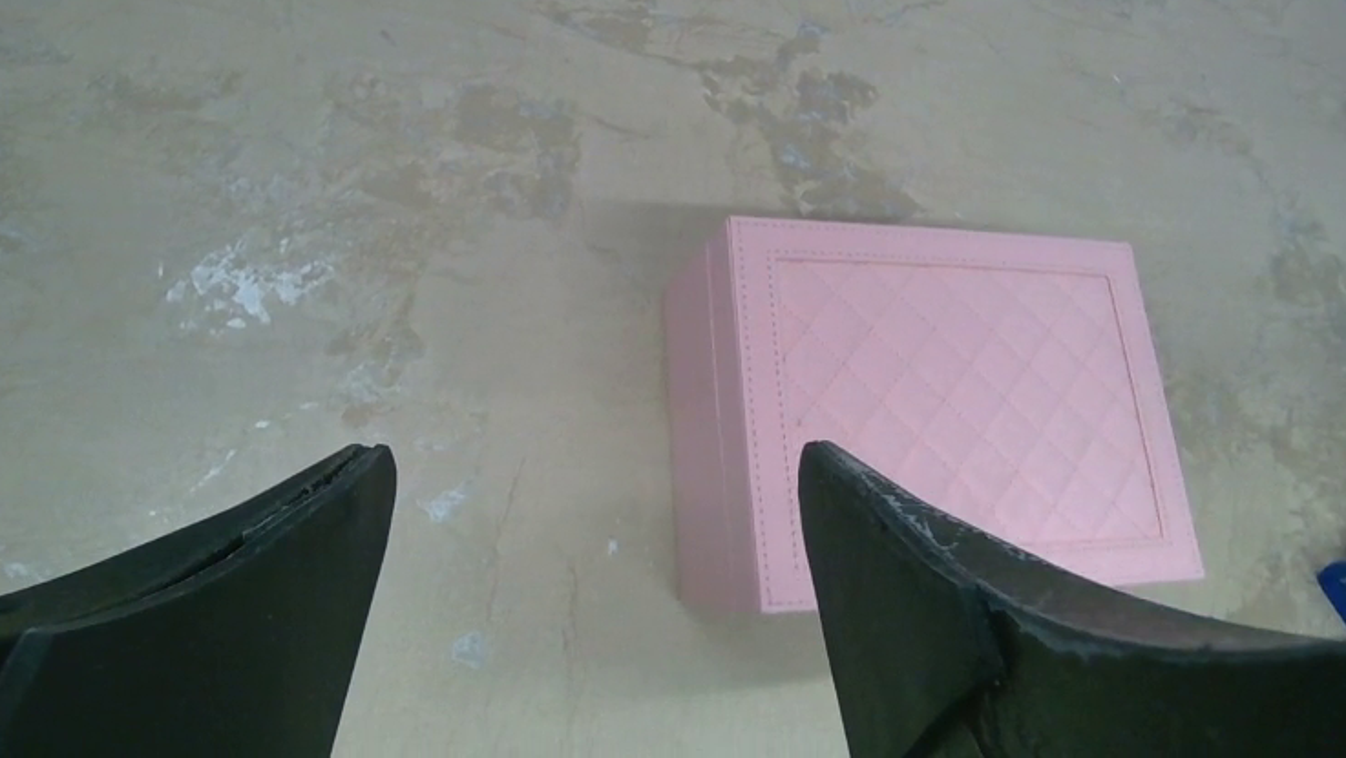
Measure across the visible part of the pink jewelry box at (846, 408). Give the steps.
Physical size ≈ 24.2 cm
Endpoints: (673, 420), (1160, 388)
Size in pixels = sqrt((1160 - 673)^2 + (420 - 388)^2) = 488 px
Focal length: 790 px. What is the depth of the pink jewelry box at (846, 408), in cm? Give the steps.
Distance = focal length * physical size / size in pixels = 790 * 24.2 / 488 = 39.2 cm
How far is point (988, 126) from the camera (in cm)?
54.9
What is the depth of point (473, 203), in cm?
43.7
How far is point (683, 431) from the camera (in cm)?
40.7
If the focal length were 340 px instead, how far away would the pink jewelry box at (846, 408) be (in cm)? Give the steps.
Distance = focal length * physical size / size in pixels = 340 * 24.2 / 488 = 16.9 cm
